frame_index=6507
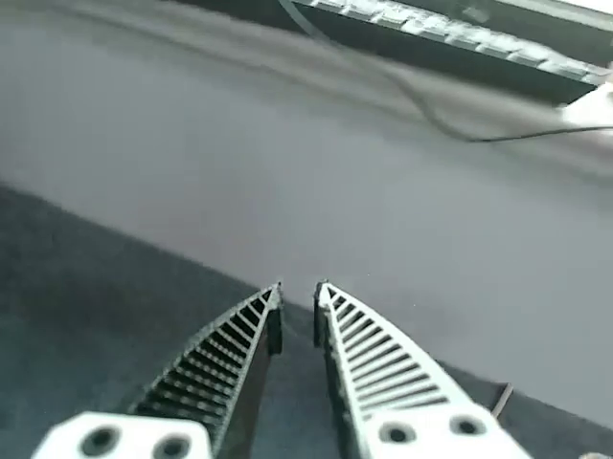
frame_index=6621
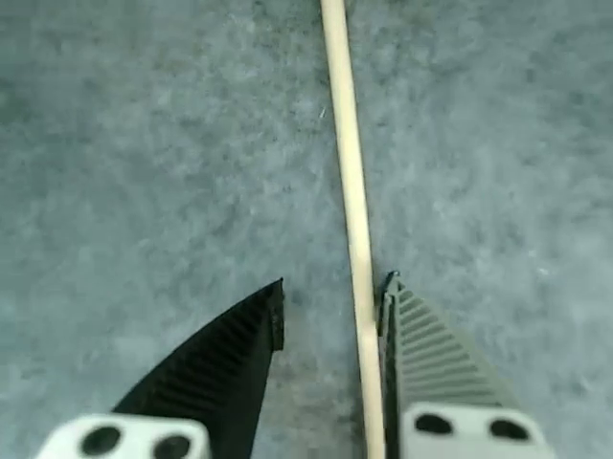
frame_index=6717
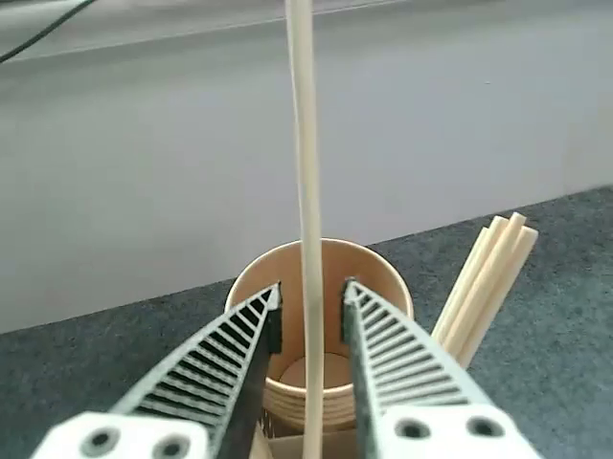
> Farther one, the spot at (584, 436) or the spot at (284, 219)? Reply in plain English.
That would be the spot at (284, 219).
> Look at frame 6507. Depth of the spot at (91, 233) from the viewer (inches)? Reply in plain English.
About 18.7 inches from the camera.
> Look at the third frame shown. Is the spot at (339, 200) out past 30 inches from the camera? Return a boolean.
false
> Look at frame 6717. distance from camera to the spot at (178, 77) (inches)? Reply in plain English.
About 12.0 inches from the camera.
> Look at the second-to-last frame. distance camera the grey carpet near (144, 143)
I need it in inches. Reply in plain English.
Roughly 4.7 inches.
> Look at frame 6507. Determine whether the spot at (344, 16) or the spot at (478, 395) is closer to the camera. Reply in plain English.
Looks like the spot at (344, 16).
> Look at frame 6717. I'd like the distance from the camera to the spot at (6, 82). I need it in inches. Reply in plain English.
Its depth is about 10.9 inches.
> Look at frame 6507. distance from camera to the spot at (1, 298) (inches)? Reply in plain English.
Depth: 15.2 inches.
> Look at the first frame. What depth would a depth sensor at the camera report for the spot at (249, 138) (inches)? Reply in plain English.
It's roughly 14.1 inches from the lens.
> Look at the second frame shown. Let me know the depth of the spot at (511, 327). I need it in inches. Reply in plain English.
Its depth is about 4.8 inches.
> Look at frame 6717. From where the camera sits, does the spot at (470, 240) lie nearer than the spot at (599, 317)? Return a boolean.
false
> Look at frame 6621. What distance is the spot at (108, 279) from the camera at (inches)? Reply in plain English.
Estimated at 5.2 inches.
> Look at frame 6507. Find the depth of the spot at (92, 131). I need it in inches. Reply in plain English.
Roughly 16.0 inches.
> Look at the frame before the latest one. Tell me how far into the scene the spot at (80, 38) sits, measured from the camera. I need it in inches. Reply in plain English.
Looks like 4.5 inches.
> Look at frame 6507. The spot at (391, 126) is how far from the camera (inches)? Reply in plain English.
I'd estimate 12.3 inches.
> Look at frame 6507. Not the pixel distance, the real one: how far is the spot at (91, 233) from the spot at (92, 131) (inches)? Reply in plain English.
Estimated: 4.9 inches.
